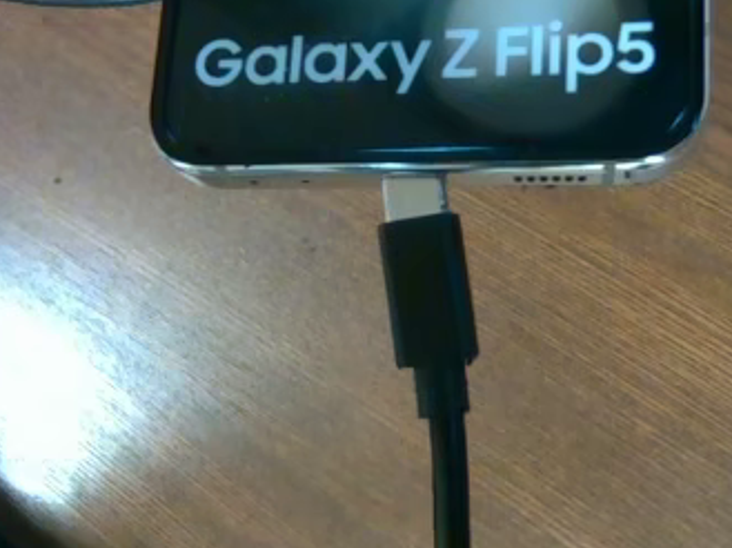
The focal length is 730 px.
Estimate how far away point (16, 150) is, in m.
0.37
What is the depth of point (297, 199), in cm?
33.4
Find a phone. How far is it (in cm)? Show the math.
Pixel: (486, 70)
Endpoints: (156, 72), (706, 72)
Apparent size = 706 - 156 = 550 px
Physical size: about 6.8 cm
Distance from the camera = focal length * physical size / apparent size = 730 * 6.8 / 550 = 9.0 cm
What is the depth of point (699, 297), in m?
0.29
